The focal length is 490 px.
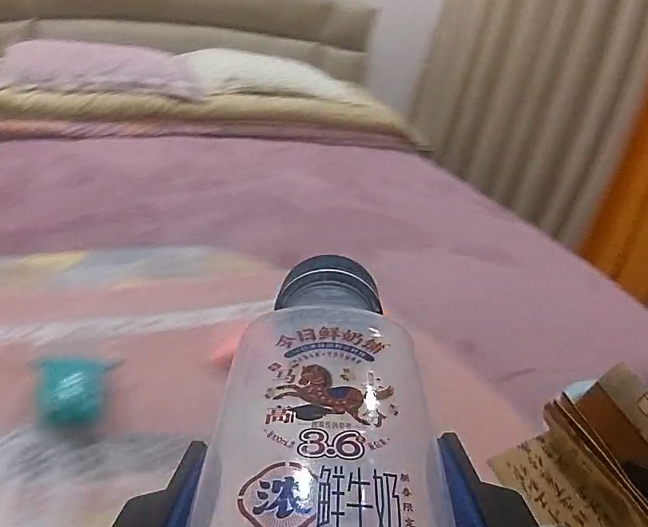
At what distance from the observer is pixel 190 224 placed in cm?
95.3

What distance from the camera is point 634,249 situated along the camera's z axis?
5.570 ft

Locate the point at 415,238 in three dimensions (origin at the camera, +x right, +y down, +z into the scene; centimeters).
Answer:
(21.4, -6.0, 114.8)

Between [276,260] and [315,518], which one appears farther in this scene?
[276,260]

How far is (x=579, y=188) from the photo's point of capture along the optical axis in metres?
1.92

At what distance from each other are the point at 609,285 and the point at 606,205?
2.390ft

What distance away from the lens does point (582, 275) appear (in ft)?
4.16

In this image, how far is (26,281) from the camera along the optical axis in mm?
352

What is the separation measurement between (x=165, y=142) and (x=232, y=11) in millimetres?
943

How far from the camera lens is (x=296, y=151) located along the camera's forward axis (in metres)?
1.60

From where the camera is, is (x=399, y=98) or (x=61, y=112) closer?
(x=61, y=112)

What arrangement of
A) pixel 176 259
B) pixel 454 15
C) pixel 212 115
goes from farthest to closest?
pixel 454 15 → pixel 212 115 → pixel 176 259

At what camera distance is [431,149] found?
2681 millimetres

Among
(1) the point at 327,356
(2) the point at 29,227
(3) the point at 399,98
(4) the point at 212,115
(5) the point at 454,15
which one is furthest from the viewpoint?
(3) the point at 399,98

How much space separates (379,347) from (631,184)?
2.03 m

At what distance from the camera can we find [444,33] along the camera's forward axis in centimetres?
253.9

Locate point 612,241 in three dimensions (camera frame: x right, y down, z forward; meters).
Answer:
(1.187, -0.123, 1.788)

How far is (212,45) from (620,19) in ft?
5.72

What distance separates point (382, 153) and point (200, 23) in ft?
3.23

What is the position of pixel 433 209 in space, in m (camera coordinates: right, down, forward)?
(0.317, -0.162, 1.407)

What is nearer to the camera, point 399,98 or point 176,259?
point 176,259

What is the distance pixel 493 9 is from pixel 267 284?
2.44m

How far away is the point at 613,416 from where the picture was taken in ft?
0.61
